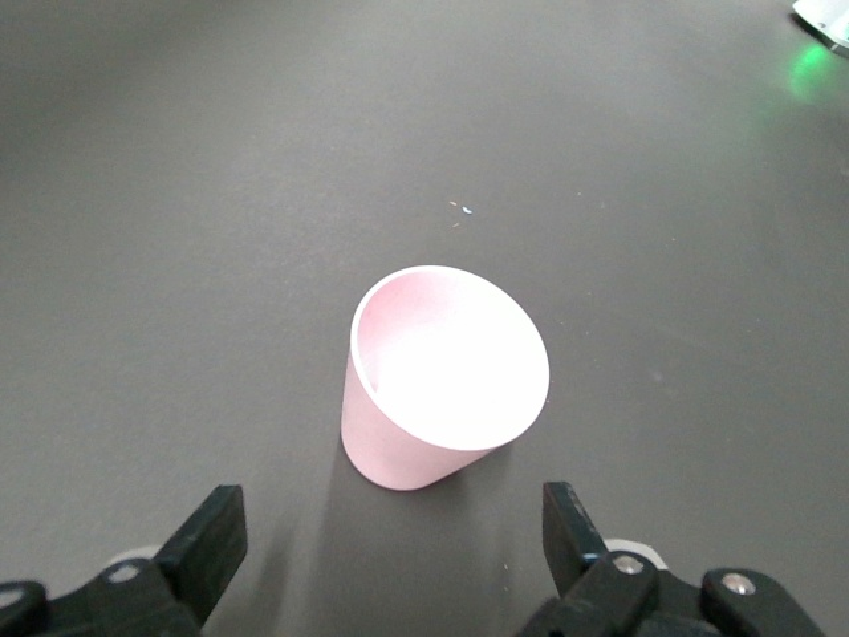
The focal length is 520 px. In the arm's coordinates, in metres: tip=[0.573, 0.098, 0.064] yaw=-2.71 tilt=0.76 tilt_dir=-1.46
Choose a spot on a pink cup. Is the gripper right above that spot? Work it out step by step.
Pink cup: pixel (446, 381)
Going straight down, the gripper lands at: (363, 558)
Gap right in the image ~ 0.029 m
Gap up in the image ~ 0.073 m
Image right, in the arm's axes = (cos(yaw), sin(yaw)) = (cos(-2.71), sin(-2.71)) = (-0.908, -0.418)
Image up, in the arm's axes = (-sin(yaw), cos(yaw)) = (0.418, -0.908)
Move = gap right * image right + gap up * image up = 0.029 * (-0.908, -0.418) + 0.073 * (0.418, -0.908) = (0.004, -0.078) m
Goal = tip + move = (0.573, 0.098) + (0.004, -0.078) = (0.577, 0.020) m
Distance to move = sqrt(0.004**2 + (-0.078)**2) = 0.078 m
Lined up (within 0.02 m)? 0.078 >= 0.02, so no
